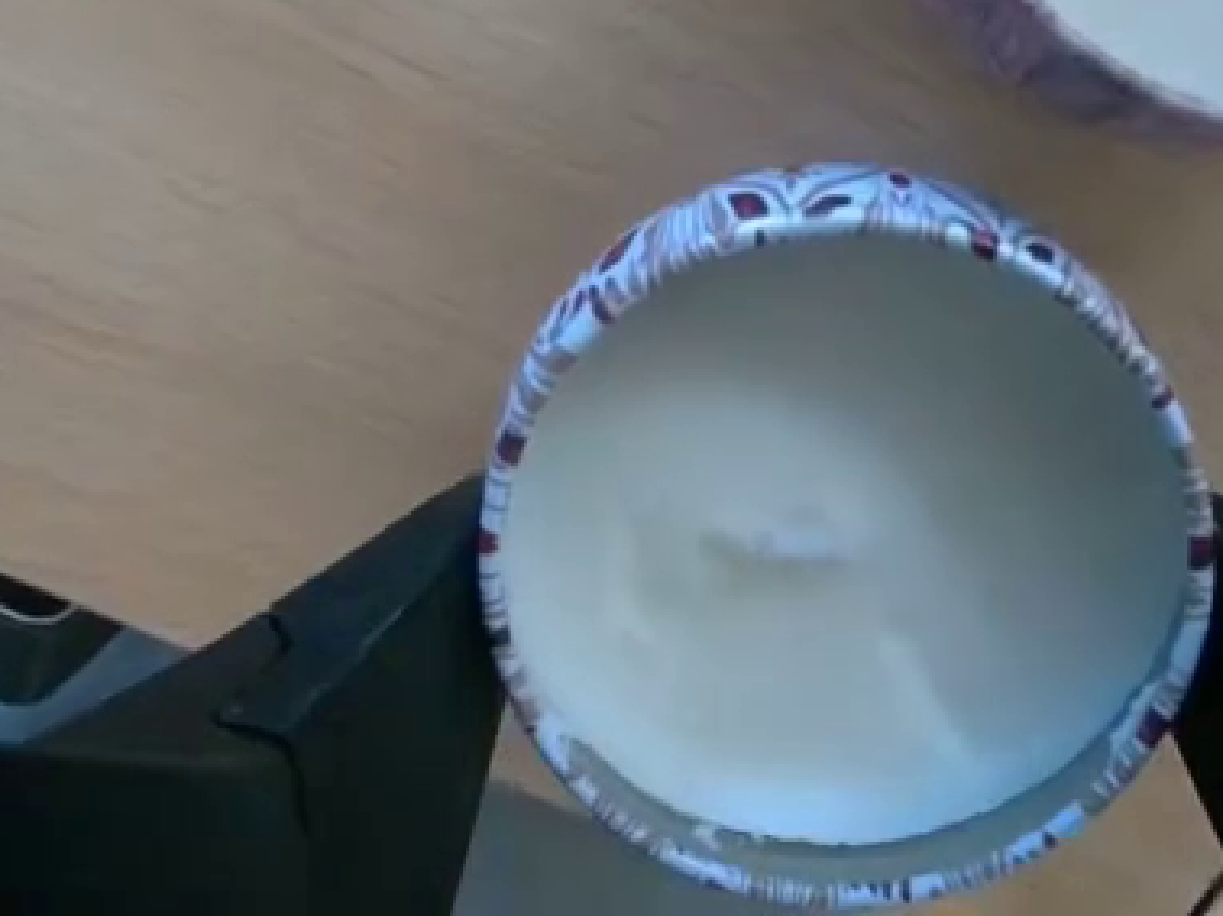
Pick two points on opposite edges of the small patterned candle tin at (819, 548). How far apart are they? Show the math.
Actual span ≈ 5.8 cm
Edges: (511, 703), (1162, 378)
Apparent span = √((1162 − 511)² + (703 − 378)²) = 728 px
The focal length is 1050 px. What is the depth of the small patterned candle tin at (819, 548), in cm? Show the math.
Depth = focal length × actual span / apparent span = 1050 × 5.8 / 728 = 8.4 cm
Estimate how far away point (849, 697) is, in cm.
9.4
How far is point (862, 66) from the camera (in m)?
0.11
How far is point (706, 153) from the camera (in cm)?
10.9
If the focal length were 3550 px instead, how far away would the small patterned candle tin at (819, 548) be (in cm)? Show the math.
Depth = focal length × actual span / apparent span = 3550 × 5.8 / 728 = 28.3 cm
